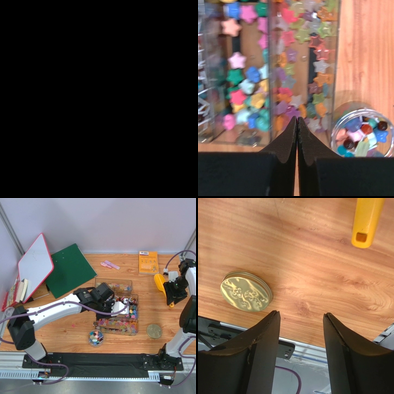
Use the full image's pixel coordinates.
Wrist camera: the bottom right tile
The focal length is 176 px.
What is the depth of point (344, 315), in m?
0.314
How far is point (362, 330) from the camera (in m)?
0.340
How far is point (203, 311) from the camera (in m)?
0.363
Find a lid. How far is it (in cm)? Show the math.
Position in the image: (246, 290)
Edge pixels: (222, 280), (269, 303)
Size in the image = √((269 − 222)² + (303 − 280)²) = 52 px
True size ≈ 8.2 cm
Distance from the camera = focal length × true size ÷ size in the image = 176 × 8.2 ÷ 52 = 27.8 cm
